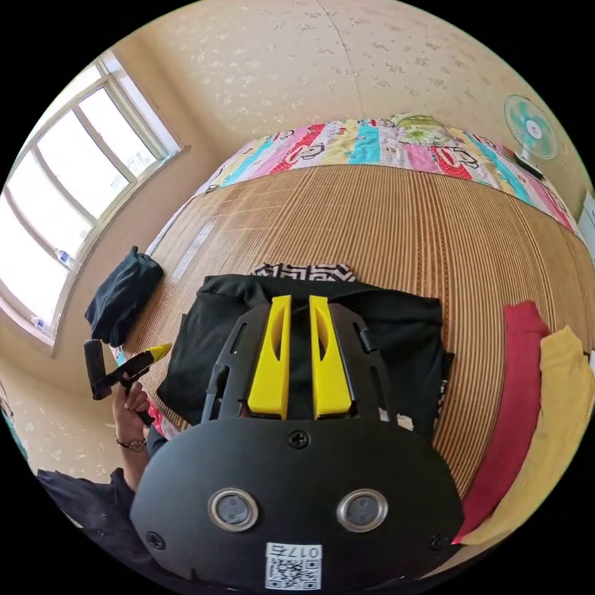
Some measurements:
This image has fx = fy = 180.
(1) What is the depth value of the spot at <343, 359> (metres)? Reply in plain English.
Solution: The depth at the spot at <343, 359> is 0.075 metres.
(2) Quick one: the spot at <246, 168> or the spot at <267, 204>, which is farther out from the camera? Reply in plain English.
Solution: Of the spot at <267, 204> and the spot at <246, 168>, the one with the larger depth is the spot at <246, 168>.
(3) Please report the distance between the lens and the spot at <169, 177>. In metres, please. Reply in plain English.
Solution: The spot at <169, 177> sits 1.024 metres from the camera.
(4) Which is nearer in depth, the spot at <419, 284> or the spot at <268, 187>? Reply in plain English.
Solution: Between the spot at <419, 284> and the spot at <268, 187>, the lens is nearest to the spot at <419, 284>.
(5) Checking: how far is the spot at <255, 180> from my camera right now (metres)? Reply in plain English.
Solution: The depth of the spot at <255, 180> is 0.685 metres.
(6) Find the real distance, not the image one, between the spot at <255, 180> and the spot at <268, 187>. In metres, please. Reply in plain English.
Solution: The Euclidean distance from the spot at <255, 180> to the spot at <268, 187> measures 0.158 metres.
